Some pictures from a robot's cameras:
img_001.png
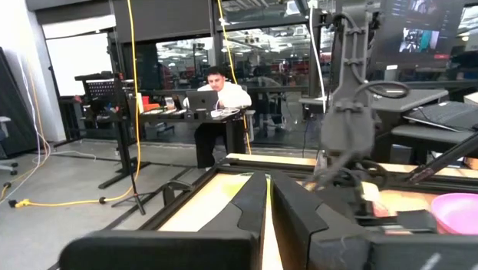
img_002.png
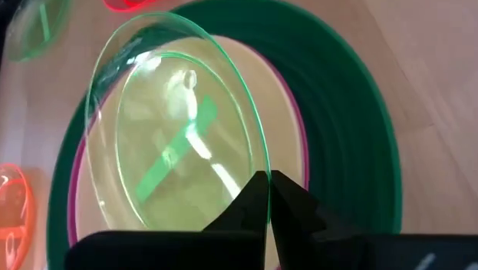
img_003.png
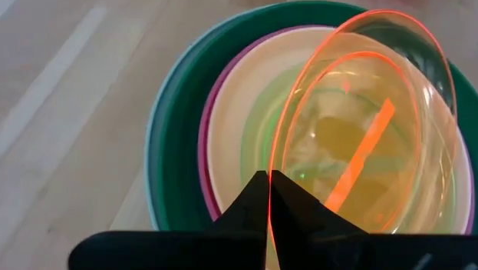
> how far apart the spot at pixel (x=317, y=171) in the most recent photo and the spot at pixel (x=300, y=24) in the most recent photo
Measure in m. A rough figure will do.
0.1 m
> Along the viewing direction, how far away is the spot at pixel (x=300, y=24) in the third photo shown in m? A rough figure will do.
0.2 m
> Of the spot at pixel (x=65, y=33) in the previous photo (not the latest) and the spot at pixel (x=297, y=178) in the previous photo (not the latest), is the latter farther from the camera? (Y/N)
N
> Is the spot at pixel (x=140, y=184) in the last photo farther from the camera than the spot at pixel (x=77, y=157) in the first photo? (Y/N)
N
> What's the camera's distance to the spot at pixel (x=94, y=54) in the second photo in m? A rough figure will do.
0.3 m
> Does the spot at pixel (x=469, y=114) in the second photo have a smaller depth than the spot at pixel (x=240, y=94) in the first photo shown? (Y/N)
Y
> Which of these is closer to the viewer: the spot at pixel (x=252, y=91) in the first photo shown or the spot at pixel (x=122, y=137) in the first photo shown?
the spot at pixel (x=122, y=137) in the first photo shown
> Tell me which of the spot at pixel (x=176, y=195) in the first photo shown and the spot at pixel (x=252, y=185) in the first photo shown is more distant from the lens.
the spot at pixel (x=176, y=195) in the first photo shown
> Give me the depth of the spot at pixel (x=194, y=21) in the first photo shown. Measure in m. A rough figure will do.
3.3 m
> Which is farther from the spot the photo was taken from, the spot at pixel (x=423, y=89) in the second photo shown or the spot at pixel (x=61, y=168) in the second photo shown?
the spot at pixel (x=61, y=168) in the second photo shown
